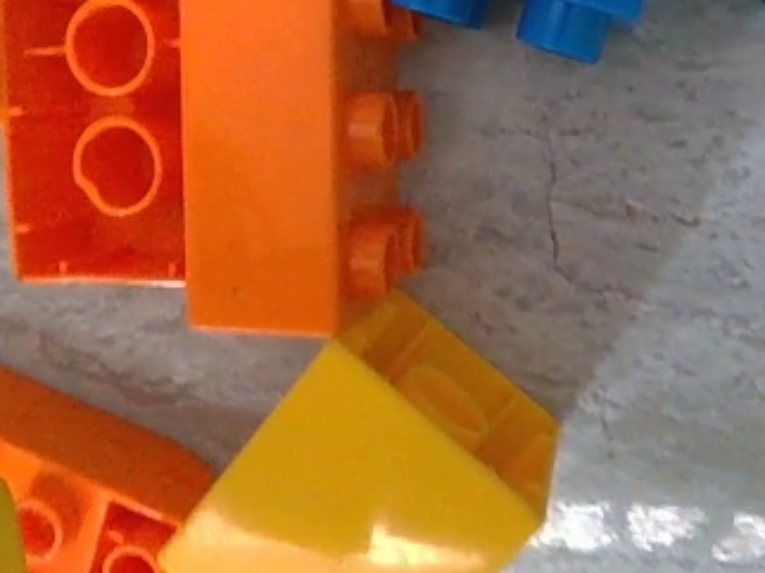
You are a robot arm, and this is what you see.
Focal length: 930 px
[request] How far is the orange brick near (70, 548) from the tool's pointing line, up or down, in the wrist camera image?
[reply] down: 0.033m
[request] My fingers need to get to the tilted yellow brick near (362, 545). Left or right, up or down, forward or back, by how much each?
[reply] left: 0.004m; down: 0.014m; forward: 0.009m
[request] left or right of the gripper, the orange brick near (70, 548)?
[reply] left
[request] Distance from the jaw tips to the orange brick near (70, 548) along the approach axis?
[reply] 0.026m
